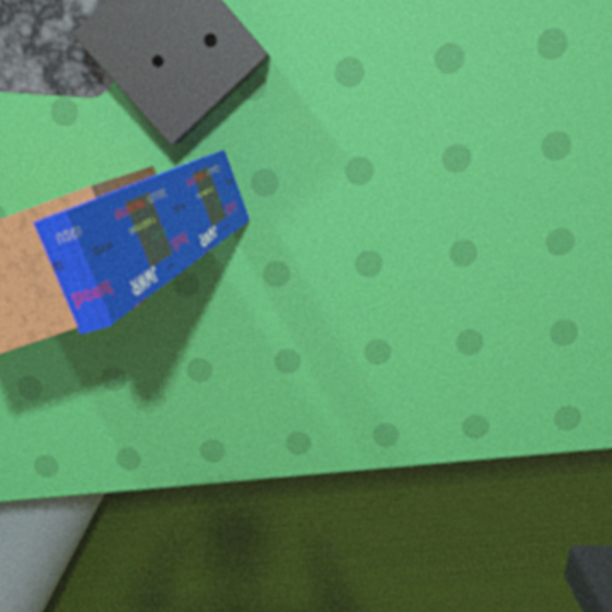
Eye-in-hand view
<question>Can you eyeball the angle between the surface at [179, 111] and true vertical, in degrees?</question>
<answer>90 degrees</answer>
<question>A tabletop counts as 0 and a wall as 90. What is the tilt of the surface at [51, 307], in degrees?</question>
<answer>0 degrees</answer>
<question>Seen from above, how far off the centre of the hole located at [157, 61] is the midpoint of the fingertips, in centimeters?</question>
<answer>13 cm</answer>
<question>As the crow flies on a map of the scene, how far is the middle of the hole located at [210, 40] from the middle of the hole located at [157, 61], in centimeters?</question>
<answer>3 cm</answer>
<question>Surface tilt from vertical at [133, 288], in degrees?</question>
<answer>13 degrees</answer>
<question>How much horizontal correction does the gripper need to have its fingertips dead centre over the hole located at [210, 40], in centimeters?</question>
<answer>12 cm</answer>
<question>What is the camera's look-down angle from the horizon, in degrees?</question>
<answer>74 degrees</answer>
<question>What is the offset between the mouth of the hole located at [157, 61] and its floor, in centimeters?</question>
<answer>1 cm</answer>
